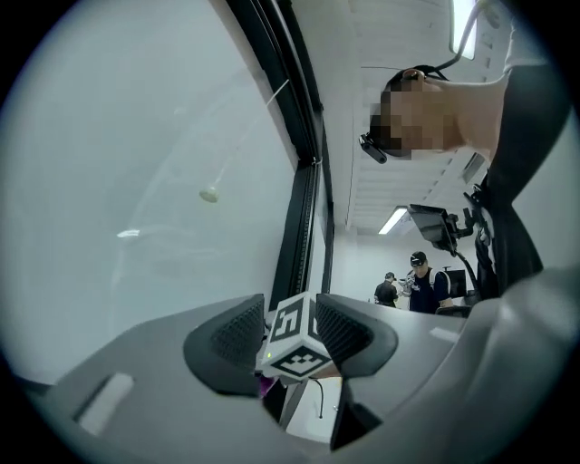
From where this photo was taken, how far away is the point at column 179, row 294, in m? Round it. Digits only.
0.15
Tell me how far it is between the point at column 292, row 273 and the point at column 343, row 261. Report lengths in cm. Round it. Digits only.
318
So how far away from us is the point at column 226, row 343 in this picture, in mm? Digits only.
61
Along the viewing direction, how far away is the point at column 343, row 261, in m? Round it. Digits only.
3.27
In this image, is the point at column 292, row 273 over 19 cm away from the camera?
Yes
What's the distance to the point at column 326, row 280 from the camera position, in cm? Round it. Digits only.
225
